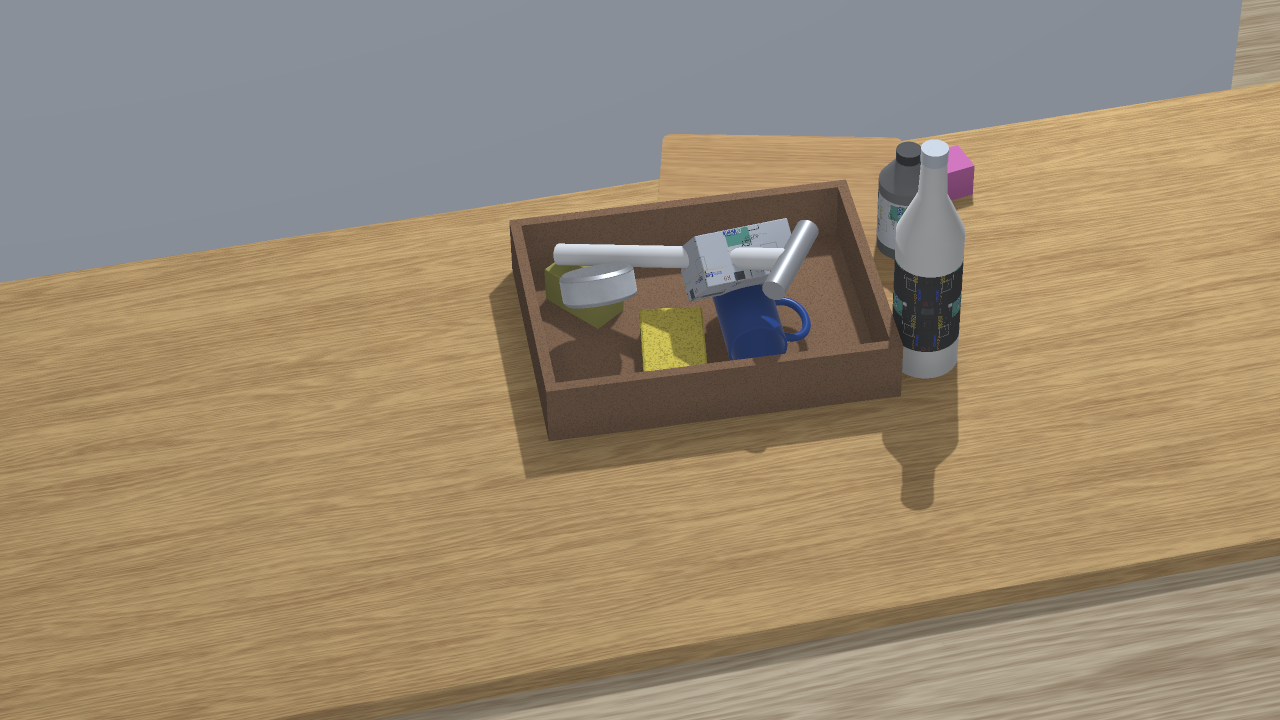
Distance from the sponge at (x=672, y=338) to the hammer at (x=678, y=257)? (in metres)
Answer: approx 0.09 m
Estimate the distance from the camera to the spot at pixel (x=755, y=285). (in metres)
Answer: Somewhere near 3.64 m.
I'd like the distance from the camera to the sponge at (x=672, y=338). (in metres)
Answer: Maybe 3.62 m.
Estimate how far from the lens the hammer at (x=678, y=257) is. (in metres)
Answer: Estimated at 3.61 m.
Quick check: how far is the spot at pixel (x=785, y=378) from the can at (x=598, y=285)? (in metres)
Answer: Best guess: 0.23 m.
In the actual world, the box at (x=717, y=263) is how far from the spot at pixel (x=718, y=662)? (in metres)
Answer: approx 1.12 m
